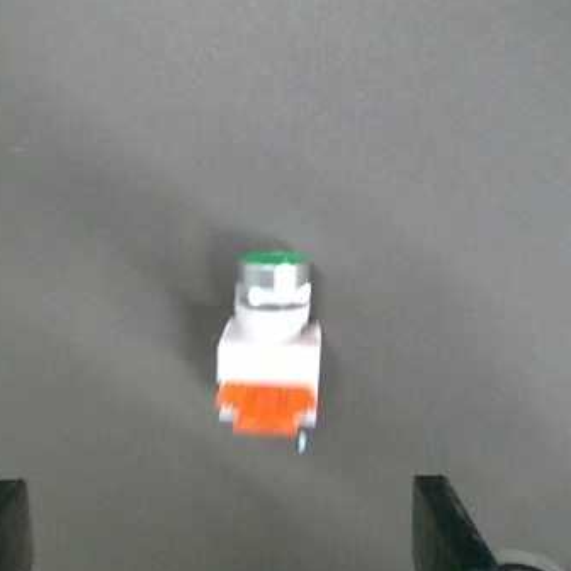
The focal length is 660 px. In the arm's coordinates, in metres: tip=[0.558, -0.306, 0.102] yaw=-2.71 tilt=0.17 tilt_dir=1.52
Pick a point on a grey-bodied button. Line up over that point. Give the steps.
Grey-bodied button: at (272, 350)
Spot straight below the gripper: (253, 391)
Offset right in the image: about 0.007 m
Offset up in the image: about 0.015 m
Image right, in the arm's axes = (cos(yaw), sin(yaw)) = (cos(-2.71), sin(-2.71)) = (-0.908, -0.418)
Image up, in the arm's axes = (-sin(yaw), cos(yaw)) = (0.418, -0.908)
Move = offset right * image right + offset up * image up = 0.007 * (-0.908, -0.418) + 0.015 * (0.418, -0.908) = (0.000, -0.017) m
Goal = tip + move = (0.558, -0.306) + (0.000, -0.017) = (0.558, -0.323) m
Distance to move = sqrt(0.000^2 + (-0.017)^2) = 0.017 m
Lined up to begin with (within 0.02 m)? 0.017 < 0.02, so yes
